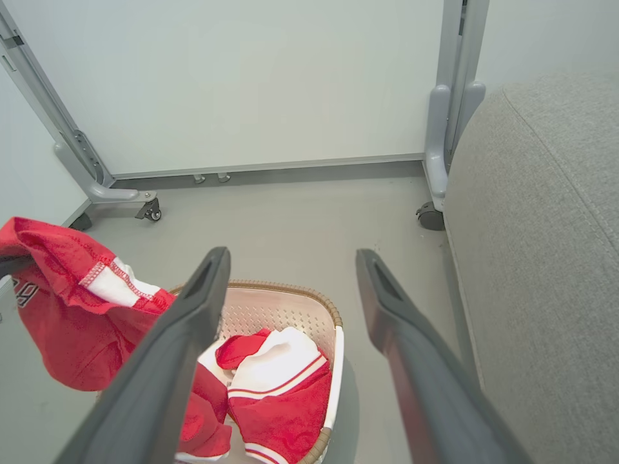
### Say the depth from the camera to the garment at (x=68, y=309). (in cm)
approx. 19.8 centimetres

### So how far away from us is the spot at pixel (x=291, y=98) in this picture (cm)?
approx. 74.4 centimetres

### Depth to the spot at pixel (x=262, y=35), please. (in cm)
approx. 65.8 centimetres

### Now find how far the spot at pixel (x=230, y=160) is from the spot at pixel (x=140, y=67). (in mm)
approx. 312 millimetres

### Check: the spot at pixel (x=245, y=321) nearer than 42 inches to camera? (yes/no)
yes

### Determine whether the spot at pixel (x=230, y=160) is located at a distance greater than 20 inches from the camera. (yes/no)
yes

